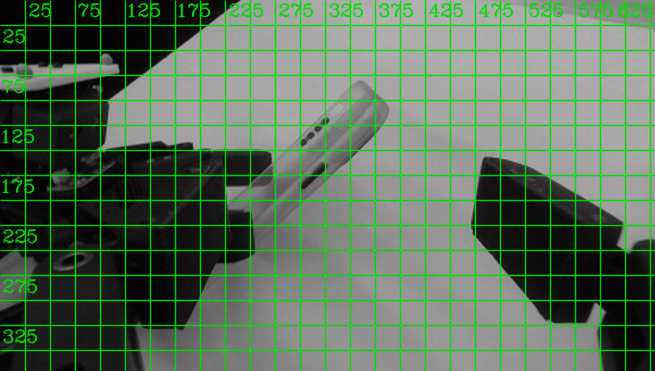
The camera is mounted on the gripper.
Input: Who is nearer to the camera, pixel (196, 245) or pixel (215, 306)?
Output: Pixel (196, 245).
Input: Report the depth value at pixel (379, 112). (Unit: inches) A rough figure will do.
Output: Approximately 6in.
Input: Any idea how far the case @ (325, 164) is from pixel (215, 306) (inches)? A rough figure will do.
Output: Approximately 6in.
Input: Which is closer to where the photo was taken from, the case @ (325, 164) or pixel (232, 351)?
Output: The case @ (325, 164).
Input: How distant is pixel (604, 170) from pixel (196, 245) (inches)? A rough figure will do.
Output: Approximately 10in.
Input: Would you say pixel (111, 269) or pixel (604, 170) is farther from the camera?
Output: Pixel (604, 170).
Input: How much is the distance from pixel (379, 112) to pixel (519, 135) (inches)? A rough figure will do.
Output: Approximately 7in.
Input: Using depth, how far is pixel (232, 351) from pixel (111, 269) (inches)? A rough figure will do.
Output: Approximately 7in.
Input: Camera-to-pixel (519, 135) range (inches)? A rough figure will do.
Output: Approximately 10in.
